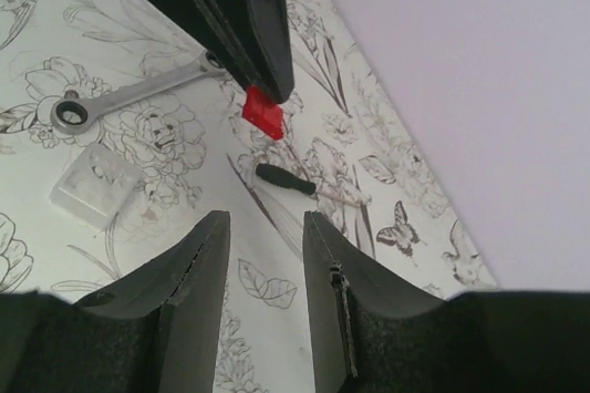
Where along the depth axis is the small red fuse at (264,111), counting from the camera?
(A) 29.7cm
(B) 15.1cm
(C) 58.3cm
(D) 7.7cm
B
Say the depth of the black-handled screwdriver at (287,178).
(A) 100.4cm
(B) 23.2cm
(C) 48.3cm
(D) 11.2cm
C
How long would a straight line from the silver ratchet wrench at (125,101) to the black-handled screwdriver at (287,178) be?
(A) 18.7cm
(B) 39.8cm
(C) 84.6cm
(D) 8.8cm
A
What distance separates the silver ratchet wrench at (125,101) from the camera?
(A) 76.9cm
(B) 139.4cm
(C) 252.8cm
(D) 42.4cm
D
